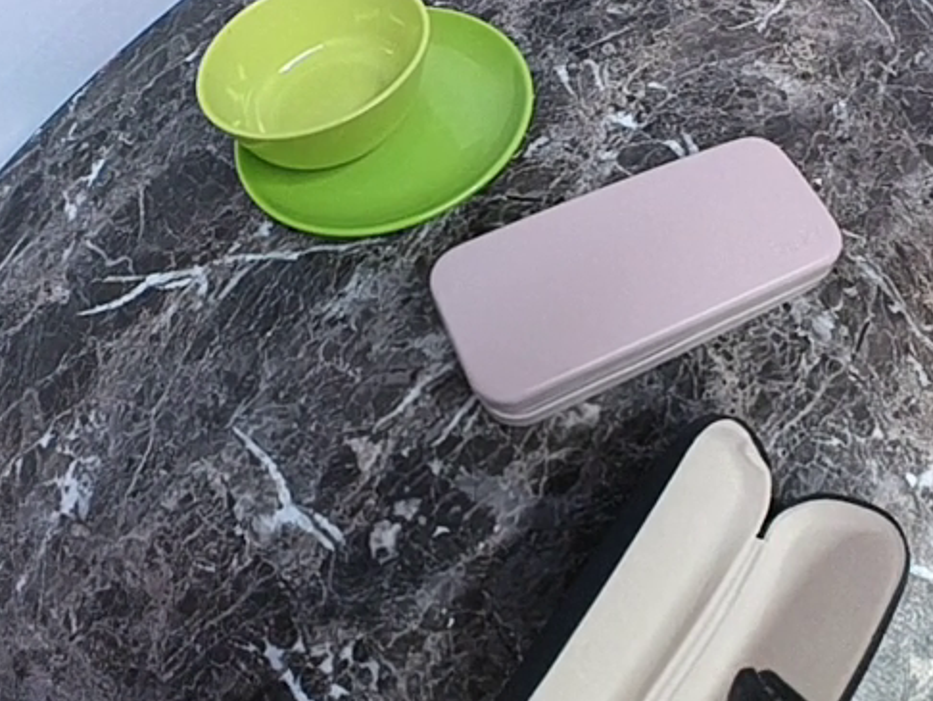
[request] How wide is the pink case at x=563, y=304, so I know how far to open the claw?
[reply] 0.072m
